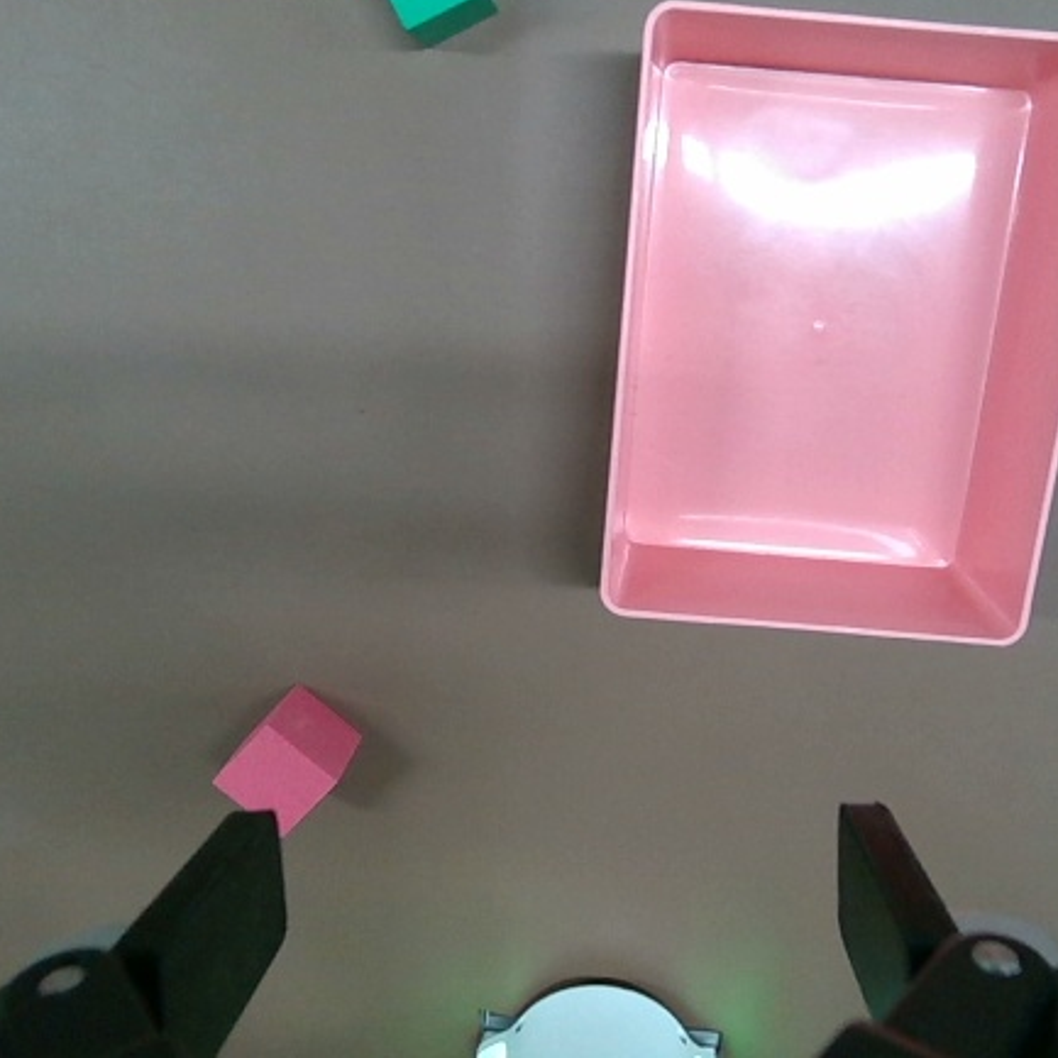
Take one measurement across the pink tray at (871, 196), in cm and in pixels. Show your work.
Real size ~ 32.4 cm
Edges: (841, 630), (891, 21)
Apparent size = sqrt((891 - 841)**2 + (630 - 21)**2) = 611 px
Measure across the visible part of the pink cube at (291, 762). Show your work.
Real size ~ 6.3 cm
Edges: (253, 730), (328, 793)
Apparent size = sqrt((328 - 253)**2 + (793 - 730)**2) = 98 px
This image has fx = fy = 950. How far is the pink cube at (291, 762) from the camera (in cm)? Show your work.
Depth = focal length * real size / apparent size = 950 * 6.3 / 98 = 61.1 cm
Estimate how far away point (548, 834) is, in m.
0.684
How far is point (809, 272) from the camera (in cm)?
58.0
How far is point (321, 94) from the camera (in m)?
0.562
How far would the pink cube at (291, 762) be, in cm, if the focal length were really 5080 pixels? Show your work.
Depth = focal length * real size / apparent size = 5080 * 6.3 / 98 = 326.6 cm
